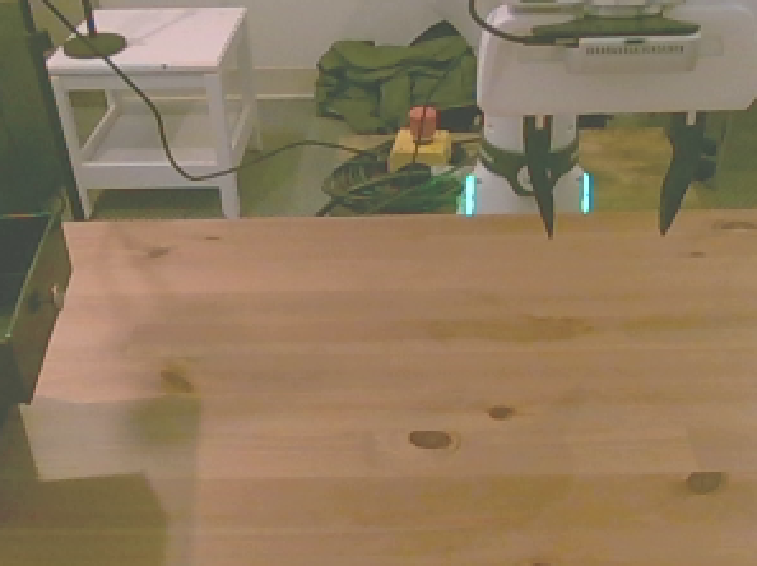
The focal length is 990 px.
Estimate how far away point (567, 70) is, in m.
0.691
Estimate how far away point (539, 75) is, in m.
0.694
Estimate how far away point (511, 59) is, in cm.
69.0
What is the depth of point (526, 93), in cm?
70.0
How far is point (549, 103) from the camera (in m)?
0.702
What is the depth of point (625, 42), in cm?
68.3
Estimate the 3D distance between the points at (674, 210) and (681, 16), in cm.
14.4
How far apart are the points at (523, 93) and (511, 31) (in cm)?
4.6
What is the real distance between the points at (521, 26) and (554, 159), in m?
0.104
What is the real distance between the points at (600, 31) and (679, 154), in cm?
11.4
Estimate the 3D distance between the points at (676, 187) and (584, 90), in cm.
10.4
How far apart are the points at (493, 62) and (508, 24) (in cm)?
2.8
